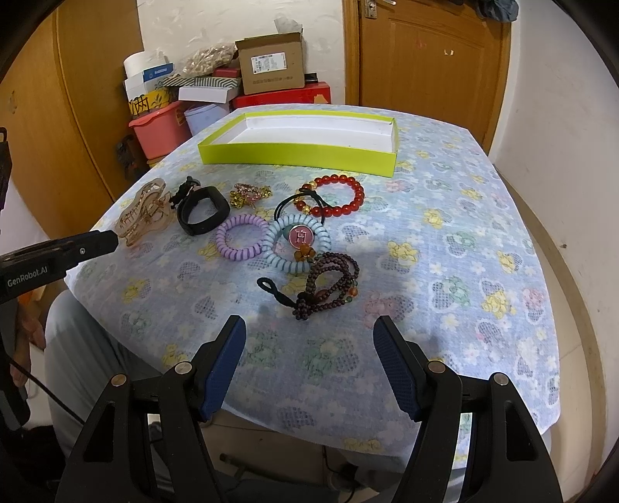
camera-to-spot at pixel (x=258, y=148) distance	28 centimeters
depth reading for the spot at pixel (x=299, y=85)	76 centimeters
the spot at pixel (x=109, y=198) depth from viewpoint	65 centimeters
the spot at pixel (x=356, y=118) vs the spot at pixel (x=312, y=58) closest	the spot at pixel (x=356, y=118)
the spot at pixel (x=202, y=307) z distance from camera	17 centimeters
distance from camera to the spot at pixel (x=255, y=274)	18 centimeters
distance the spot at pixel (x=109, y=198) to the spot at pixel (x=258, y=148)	80 centimeters
